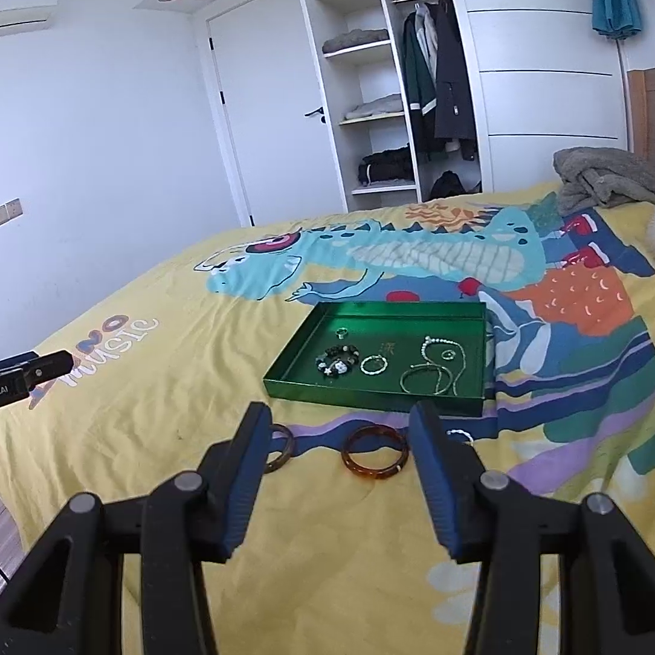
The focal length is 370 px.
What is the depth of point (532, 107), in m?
1.28
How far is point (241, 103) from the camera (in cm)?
233.8
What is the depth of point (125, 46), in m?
1.61
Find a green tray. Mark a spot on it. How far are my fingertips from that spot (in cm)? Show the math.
Where the fingertips would meet: pixel (344, 413), depth ≈ 12.9 cm
Green tray: pixel (374, 325), depth ≈ 63.3 cm
Ahead = object depth - fingertip depth = 63.3 - 12.9 = 50.4 cm
Right of the fingertips ≈ 5.6 cm
Down from the fingertips ≈ -1.1 cm
Distance = √(ahead² + right² + down²) = √(50.4² + 5.6² + (-1.1)²) = 50.7 cm
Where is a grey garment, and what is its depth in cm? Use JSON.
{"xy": [358, 36], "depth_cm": 146.3}
